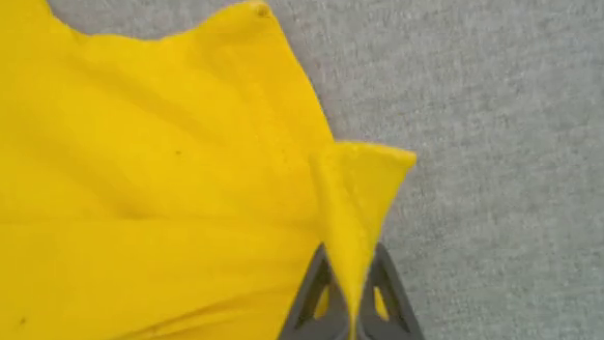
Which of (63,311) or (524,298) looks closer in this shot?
(524,298)

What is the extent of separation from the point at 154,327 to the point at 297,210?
0.176ft

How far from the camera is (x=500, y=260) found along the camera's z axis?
0.13 m

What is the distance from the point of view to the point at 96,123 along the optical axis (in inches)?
5.89

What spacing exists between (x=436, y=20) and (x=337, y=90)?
0.099 feet

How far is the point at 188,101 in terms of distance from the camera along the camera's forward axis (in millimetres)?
142

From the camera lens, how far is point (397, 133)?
13.2 centimetres

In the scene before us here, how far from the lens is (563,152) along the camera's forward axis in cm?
12.0

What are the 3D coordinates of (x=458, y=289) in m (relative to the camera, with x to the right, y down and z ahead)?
(0.041, 0.031, 0.129)

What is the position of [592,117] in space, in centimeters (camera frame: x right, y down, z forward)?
(6.9, -1.2, 11.8)

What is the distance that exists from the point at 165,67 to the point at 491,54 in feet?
0.28

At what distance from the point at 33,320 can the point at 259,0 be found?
114 millimetres

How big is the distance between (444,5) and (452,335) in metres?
0.08

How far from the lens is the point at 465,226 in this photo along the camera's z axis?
0.420ft

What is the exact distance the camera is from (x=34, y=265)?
0.16m

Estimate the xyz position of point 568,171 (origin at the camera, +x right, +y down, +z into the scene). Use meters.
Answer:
(0.065, 0.000, 0.120)

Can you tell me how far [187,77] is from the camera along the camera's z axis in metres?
0.14

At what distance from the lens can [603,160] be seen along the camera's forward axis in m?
0.12

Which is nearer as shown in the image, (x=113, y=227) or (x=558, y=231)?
(x=558, y=231)

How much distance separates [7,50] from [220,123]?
7.5 cm

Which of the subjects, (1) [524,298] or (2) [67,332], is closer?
(1) [524,298]
